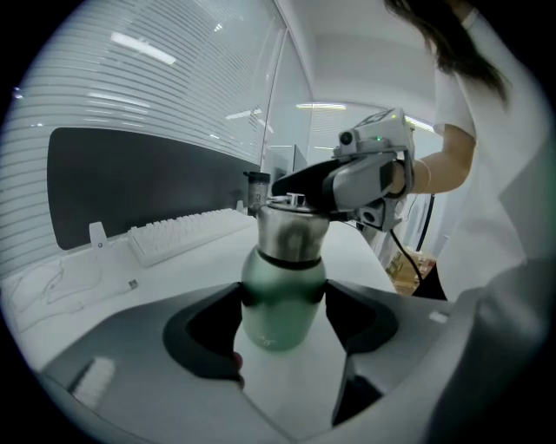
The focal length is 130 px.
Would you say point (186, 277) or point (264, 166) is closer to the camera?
point (186, 277)

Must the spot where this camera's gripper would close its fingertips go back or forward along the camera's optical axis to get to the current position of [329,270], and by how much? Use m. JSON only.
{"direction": "forward", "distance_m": 0.133}

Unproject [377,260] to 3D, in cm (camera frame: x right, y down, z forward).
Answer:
(26.0, 10.7, 28.6)

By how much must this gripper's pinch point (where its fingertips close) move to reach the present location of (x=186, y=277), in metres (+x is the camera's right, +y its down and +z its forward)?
(-0.150, 0.036, 0.057)

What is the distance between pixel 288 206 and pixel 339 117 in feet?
7.273

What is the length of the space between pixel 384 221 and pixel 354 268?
6.38 inches

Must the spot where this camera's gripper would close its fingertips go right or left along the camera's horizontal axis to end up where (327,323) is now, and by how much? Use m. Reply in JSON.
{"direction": "right", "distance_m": 0.052}

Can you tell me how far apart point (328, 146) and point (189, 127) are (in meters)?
1.844

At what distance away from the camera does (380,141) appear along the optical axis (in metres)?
0.107

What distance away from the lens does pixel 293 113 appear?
101.3 cm

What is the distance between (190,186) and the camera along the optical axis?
1.153 ft

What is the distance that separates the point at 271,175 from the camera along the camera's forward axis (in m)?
0.916

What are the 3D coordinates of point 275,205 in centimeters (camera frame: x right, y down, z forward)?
(-0.1, -0.9, 7.3)

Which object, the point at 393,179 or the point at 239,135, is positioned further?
the point at 239,135

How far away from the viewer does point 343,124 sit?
4.869ft

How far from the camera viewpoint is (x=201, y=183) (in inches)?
15.10

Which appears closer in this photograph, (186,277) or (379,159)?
(379,159)

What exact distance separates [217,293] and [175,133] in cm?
44.5

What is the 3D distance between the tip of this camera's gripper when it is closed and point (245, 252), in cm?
18.1

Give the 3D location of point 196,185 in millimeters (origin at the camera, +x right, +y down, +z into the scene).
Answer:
(-260, -112, 370)

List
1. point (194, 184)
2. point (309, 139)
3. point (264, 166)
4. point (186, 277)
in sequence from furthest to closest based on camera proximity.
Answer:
point (309, 139), point (264, 166), point (194, 184), point (186, 277)

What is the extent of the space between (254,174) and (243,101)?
387mm

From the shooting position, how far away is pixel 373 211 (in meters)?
0.136

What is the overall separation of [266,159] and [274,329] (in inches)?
33.79

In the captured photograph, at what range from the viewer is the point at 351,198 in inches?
2.88

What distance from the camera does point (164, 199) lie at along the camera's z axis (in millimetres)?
283

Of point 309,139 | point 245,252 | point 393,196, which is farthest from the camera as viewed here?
point 309,139
